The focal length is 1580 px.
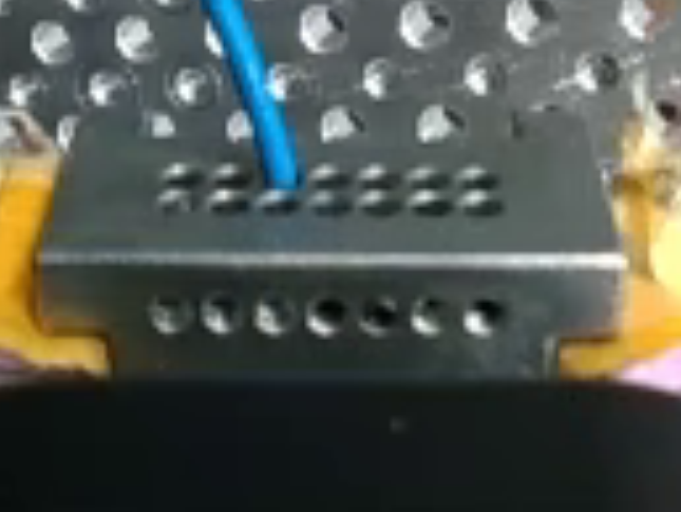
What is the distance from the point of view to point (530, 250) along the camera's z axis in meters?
0.12

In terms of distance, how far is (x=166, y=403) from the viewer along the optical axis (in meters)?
0.09

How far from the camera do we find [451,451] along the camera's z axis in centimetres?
8.5

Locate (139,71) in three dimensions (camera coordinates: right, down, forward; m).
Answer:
(-0.039, -0.036, 0.306)

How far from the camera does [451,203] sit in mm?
121

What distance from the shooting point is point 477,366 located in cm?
12.0

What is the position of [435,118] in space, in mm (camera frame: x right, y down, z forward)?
(17, -25, 287)

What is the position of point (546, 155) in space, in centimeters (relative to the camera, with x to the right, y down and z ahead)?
(1.6, -0.8, 12.6)

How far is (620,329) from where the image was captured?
119 millimetres

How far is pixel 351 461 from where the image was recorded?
8.4cm

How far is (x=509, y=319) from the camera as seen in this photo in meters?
0.12

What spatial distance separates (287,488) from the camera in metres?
0.08
